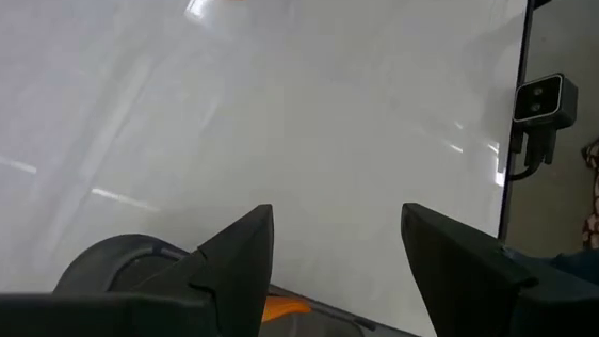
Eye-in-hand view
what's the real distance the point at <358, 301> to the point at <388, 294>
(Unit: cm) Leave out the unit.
2.6
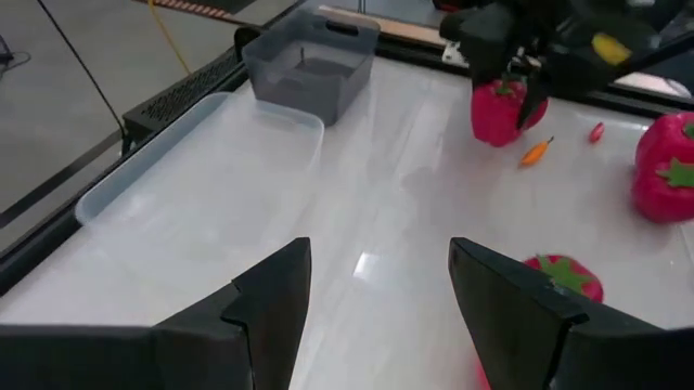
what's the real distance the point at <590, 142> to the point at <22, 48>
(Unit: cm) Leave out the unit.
313.9
